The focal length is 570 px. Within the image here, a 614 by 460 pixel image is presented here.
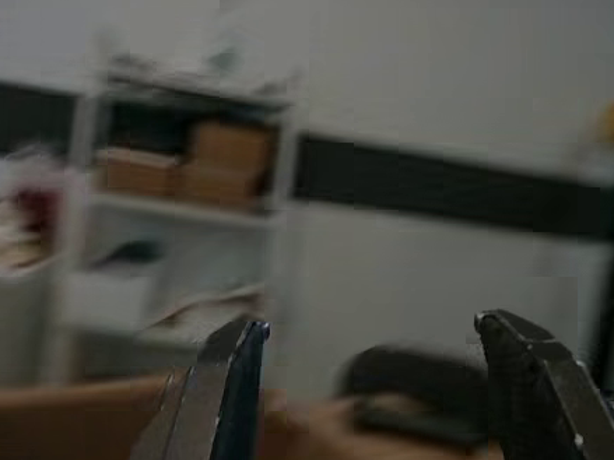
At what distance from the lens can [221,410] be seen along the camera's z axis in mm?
75

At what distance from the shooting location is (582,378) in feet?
0.25

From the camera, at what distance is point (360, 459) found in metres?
0.37

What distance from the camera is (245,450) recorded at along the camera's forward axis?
0.09 m

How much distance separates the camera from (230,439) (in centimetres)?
7.6

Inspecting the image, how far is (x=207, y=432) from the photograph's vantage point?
7.1cm

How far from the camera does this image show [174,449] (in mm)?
69

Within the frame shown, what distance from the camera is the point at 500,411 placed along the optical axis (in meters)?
0.09
